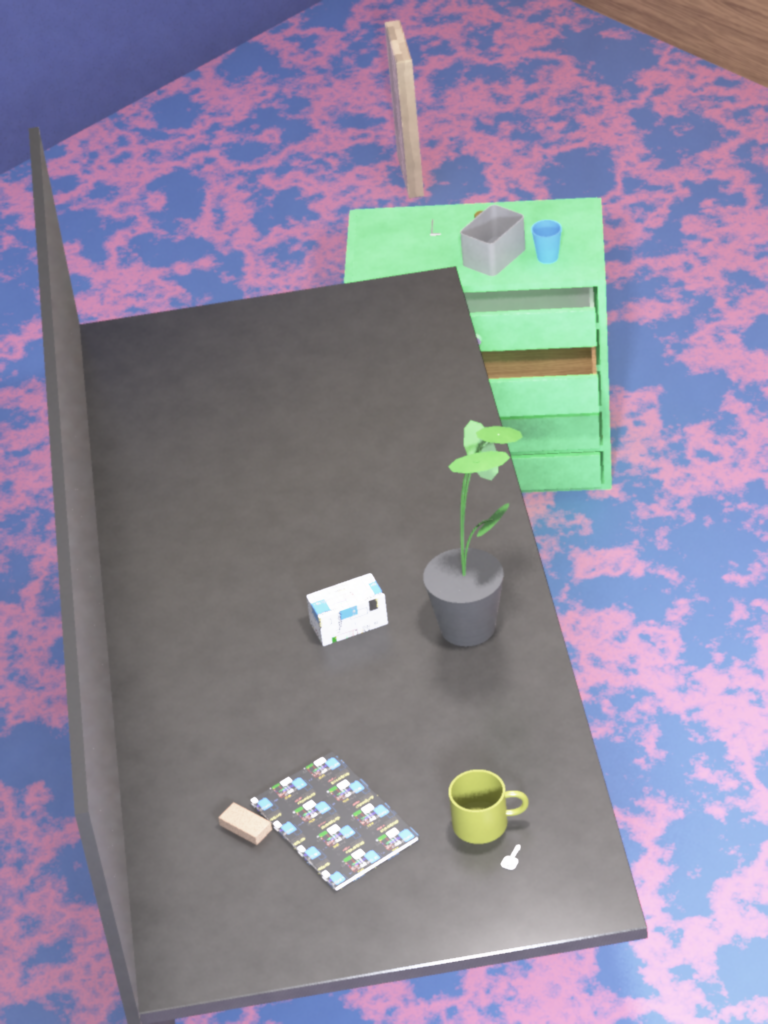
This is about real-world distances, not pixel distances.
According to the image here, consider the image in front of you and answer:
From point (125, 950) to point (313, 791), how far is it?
0.500m

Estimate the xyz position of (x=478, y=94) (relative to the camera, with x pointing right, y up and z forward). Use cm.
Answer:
(26.7, 117.9, 695.3)

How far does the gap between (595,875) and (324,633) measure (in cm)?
71.3

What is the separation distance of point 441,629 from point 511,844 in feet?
1.626

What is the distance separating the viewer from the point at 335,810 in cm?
406.4

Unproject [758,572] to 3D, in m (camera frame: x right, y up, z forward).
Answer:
(0.822, -0.133, 5.404)

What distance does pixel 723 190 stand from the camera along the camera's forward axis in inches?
255.94

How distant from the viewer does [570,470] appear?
18.381 ft

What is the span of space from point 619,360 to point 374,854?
2.294 m

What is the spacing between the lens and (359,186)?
6.659 meters

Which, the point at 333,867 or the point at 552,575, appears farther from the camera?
the point at 552,575

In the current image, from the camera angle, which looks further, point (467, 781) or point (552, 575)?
point (552, 575)

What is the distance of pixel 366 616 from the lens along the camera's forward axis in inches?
171.95

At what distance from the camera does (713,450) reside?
18.774 ft

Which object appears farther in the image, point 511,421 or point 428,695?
point 511,421

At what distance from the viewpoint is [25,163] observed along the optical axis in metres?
6.884

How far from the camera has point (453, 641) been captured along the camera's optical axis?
4340 millimetres

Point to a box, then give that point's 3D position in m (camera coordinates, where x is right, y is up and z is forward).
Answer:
[347,609], at (-0.064, -0.172, 4.338)
